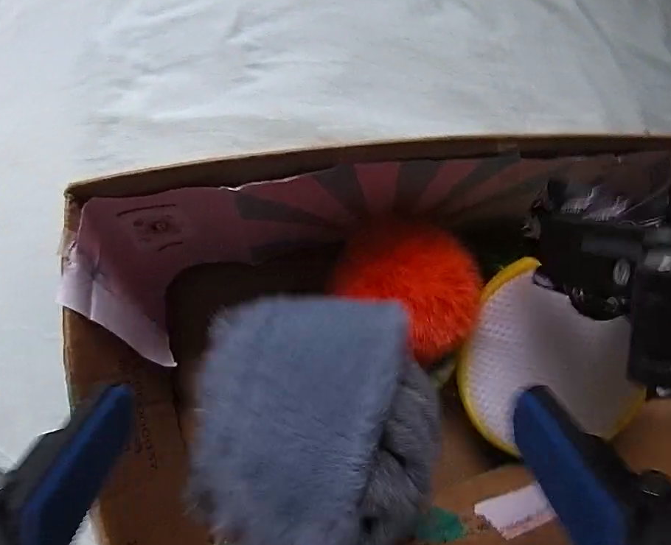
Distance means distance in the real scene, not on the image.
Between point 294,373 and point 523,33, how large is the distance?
1.027ft

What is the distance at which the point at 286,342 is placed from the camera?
0.455 ft

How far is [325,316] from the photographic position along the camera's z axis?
14.0 cm

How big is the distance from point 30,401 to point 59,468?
0.577 feet

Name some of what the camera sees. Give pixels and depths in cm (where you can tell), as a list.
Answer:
- bright orange furry ball (409, 286): 18.8 cm
- open cardboard box (118, 470)

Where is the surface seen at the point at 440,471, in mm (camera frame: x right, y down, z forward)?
(55, 104, 216)

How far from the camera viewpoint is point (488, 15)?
297 millimetres

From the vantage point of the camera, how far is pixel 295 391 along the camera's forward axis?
13.3 cm

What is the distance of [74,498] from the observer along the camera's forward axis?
0.075m

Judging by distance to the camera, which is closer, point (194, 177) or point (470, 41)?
point (194, 177)

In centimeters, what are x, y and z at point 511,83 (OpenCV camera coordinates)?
(12.4, -13.1, 28.1)

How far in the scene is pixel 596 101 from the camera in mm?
286

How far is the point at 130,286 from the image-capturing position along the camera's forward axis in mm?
184

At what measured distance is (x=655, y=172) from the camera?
19.9 centimetres

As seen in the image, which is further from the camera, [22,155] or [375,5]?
[375,5]

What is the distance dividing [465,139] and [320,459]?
0.400 ft

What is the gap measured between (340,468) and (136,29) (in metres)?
0.310
